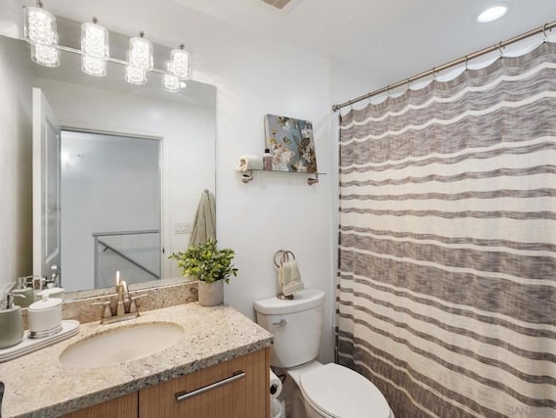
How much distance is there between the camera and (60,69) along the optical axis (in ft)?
3.87

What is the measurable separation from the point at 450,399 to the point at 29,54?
237cm

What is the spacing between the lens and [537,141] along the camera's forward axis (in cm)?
109

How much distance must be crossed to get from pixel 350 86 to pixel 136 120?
4.92 ft

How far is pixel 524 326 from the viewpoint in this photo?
3.67 feet

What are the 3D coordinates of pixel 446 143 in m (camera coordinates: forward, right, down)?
(1.36, 0.81, -0.31)

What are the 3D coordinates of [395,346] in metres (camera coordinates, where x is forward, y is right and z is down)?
(1.60, 0.66, 0.77)

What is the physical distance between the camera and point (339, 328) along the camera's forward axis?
194 cm

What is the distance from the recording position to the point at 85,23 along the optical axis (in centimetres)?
118

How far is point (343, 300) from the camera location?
1907 mm

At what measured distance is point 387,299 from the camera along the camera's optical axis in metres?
1.63

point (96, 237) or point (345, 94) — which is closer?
point (96, 237)

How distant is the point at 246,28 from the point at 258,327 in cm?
160

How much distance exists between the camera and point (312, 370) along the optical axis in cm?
152

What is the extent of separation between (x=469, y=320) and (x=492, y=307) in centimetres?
12

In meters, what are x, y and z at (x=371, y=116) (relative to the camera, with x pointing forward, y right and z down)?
(1.72, 0.57, -0.56)

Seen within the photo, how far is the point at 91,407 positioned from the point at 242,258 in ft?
3.10

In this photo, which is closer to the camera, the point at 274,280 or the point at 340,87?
the point at 274,280

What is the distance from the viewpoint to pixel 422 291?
4.78 feet

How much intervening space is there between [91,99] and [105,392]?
3.82 feet

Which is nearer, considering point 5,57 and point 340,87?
point 5,57
